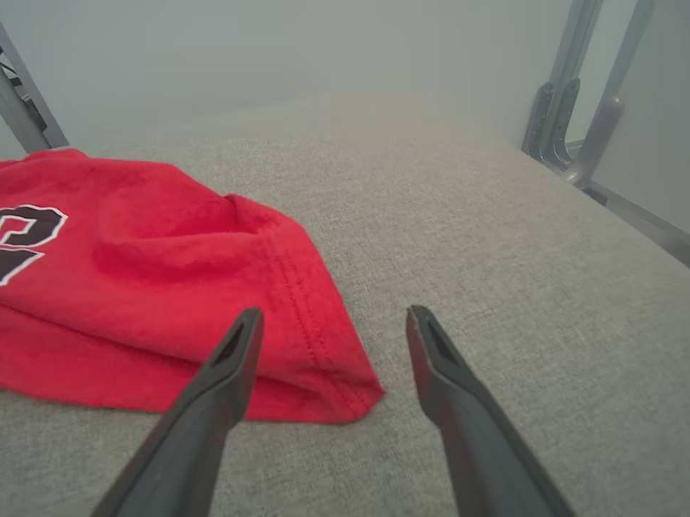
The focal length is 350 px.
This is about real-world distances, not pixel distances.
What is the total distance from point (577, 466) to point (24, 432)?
20.5 centimetres

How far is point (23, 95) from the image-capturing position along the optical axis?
543mm

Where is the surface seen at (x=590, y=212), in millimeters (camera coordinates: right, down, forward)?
(155, -29, 231)

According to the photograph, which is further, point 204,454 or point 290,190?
point 290,190

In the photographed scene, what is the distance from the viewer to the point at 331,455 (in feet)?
0.400

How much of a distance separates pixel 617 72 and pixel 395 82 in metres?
0.383

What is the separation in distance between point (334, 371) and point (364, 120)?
27.2cm

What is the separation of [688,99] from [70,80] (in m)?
0.959

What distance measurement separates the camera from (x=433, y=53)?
2.235ft

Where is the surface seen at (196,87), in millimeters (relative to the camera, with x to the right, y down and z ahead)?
(-251, -290, 609)

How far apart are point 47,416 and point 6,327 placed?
46mm

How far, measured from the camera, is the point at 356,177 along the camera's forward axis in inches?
10.07

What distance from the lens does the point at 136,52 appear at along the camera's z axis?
0.556m

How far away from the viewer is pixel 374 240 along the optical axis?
0.668 feet

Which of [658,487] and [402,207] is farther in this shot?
[402,207]

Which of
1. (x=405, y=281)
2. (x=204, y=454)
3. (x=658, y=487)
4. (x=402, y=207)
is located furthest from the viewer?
(x=402, y=207)

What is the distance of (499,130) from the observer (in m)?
0.820

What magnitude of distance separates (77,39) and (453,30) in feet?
2.017

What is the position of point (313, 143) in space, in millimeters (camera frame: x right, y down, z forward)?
(-27, -95, 300)

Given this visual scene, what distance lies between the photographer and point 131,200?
0.196 m

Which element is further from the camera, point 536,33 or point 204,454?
point 536,33

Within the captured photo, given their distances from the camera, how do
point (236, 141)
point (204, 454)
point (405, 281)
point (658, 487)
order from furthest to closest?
point (236, 141) → point (405, 281) → point (658, 487) → point (204, 454)

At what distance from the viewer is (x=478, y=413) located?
0.220ft
